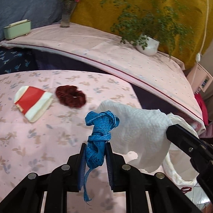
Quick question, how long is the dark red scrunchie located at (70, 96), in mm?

Approximately 89 mm.

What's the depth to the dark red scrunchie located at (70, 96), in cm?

The camera is 28.0 cm from the dark red scrunchie located at (70, 96).

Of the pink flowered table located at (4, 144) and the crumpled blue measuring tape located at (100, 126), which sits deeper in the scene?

the pink flowered table

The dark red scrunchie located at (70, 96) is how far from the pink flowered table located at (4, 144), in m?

~0.208 m

